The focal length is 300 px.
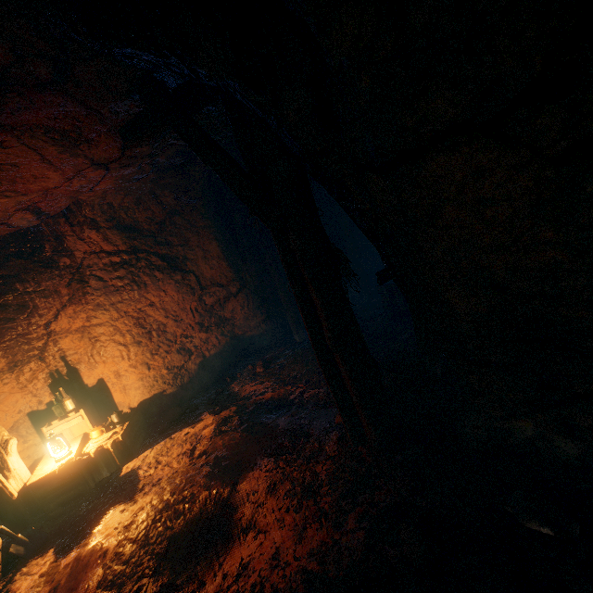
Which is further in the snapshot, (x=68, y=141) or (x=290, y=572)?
(x=68, y=141)

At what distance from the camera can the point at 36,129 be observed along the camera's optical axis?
304 centimetres

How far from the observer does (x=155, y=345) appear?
6672mm

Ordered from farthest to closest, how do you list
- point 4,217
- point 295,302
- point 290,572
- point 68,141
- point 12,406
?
1. point 295,302
2. point 12,406
3. point 4,217
4. point 68,141
5. point 290,572

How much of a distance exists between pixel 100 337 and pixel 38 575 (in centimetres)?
382

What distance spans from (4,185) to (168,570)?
495 cm

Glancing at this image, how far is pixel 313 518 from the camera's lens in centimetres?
286

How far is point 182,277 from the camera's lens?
6980mm

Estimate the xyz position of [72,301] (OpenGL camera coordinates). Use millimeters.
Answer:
(-4558, -104, -6039)

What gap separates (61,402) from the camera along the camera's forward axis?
555 cm

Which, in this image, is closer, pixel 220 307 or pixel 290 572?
pixel 290 572

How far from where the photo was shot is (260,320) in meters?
8.17

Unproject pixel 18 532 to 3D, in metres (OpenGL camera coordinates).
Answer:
(-3.86, -3.27, -4.11)

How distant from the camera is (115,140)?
3.76 m

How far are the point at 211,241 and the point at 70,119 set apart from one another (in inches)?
156

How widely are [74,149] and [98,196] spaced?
7.08 feet

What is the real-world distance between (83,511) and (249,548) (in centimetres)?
286

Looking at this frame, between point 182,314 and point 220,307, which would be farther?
point 220,307

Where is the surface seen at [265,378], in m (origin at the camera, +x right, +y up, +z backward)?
(-0.69, -1.82, -6.58)

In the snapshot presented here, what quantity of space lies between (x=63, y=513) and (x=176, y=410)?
2.11 metres

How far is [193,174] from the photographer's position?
575 cm

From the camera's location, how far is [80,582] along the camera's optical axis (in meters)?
3.07

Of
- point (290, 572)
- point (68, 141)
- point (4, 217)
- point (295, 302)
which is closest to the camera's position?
point (290, 572)
